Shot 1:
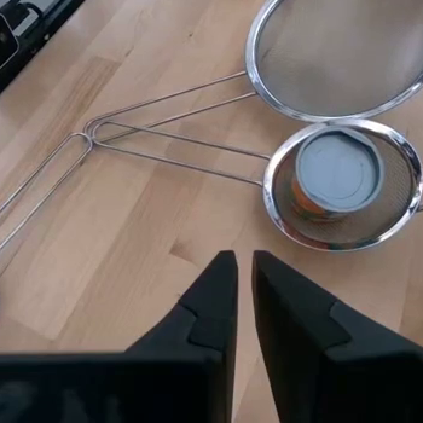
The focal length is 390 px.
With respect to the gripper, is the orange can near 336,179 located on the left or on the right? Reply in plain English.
Right.

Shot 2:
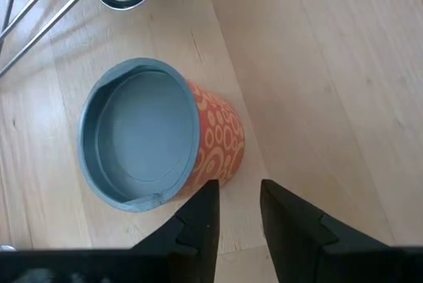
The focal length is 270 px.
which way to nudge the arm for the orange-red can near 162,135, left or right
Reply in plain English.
I'm going with left.

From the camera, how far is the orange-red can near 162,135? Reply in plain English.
0.109 m from the camera.

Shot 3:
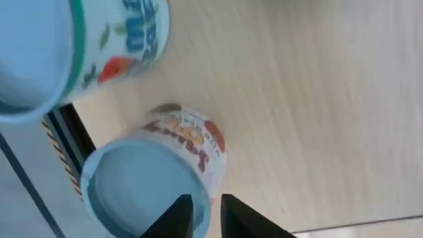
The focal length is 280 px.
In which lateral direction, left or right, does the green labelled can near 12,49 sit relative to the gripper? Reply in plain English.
Pretty sure it's left.

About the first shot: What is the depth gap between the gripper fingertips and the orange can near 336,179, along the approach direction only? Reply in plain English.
Roughly 0.174 m.

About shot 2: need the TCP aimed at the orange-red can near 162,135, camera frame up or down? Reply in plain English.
The gripper should go up.

